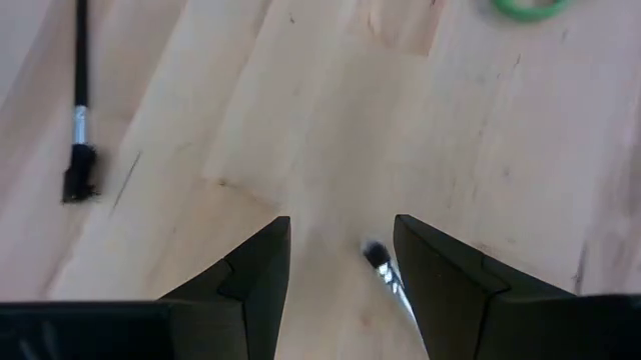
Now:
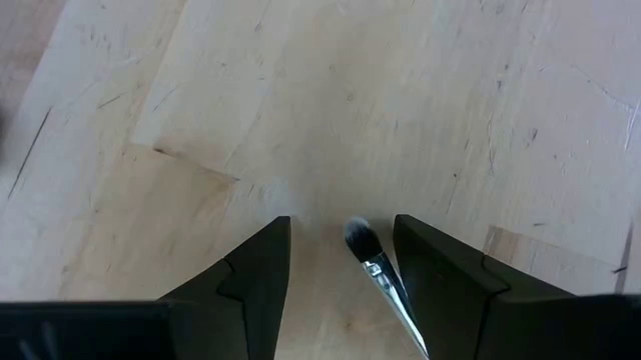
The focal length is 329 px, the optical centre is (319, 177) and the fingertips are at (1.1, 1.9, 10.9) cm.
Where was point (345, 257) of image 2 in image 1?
[362, 267]
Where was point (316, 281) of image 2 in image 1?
[338, 288]
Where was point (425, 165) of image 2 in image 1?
[424, 198]
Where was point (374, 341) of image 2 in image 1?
[384, 339]
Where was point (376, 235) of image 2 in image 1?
[385, 247]
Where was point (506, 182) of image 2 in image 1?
[487, 210]
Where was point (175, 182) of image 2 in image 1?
[233, 207]
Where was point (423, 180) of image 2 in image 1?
[423, 209]
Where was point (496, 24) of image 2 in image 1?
[478, 90]
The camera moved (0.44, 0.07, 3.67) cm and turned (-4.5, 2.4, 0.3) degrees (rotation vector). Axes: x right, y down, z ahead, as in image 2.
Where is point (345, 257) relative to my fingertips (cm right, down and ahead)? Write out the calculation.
Match in image 1: (362, 267)
Lens distortion: small
Corrected for the turn = (362, 267) rotated by (4.5, -2.4, -0.3) degrees = (348, 239)
Parallax in y = 239 − 257 = -18 px
Pixels from centre = 239 − 177 = 62 px
Depth = (focal length × move down − pixels from centre × move ahead) / parallax = (329 × 0.07 − 62 × 3.67) / (-18) = (23.03 − 227.54) / (-18) = -204.51 / (-18) = 11.4 cm
Right of the camera = (x − centre x) × depth / focal length = (345 − 319) × 11.4 / 329 = 0.9 cm
Down from the camera = (y − centre y) × depth / focal length = (257 − 177) × 11.4 / 329 = 2.8 cm
Offset = (right, down, depth) − fingertips = (0.9, 2.8, 11.4) − (1.1, 1.9, 10.9) = (-0.2, 0.9, 0.5) cm
Between the fingers? maybe
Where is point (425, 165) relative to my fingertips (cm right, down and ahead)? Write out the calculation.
Match in image 1: (424, 198)
Lens distortion: small
Corrected for the turn = (424, 198) rotated by (4.5, -2.4, -0.3) degrees = (409, 172)
Parallax in x = 409 − 425 = -16 px
Pixels from centre = 409 − 319 = 90 px
Depth = (focal length × move right − pixels from centre × move ahead) / parallax = (329 × 0.44 − 90 × 3.67) / (-16) = (144.76 − 330.3) / (-16) = -185.54 / (-16) = 11.6 cm
Right of the camera = (x − centre x) × depth / focal length = (425 − 319) × 11.6 / 329 = 3.7 cm
Down from the camera = (y − centre y) × depth / focal length = (165 − 177) × 11.6 / 329 = -0.4 cm
Offset = (right, down, depth) − fingertips = (3.7, -0.4, 11.6) − (1.1, 1.9, 10.9) = (2.6, -2.3, 0.7) cm
Between the fingers? no
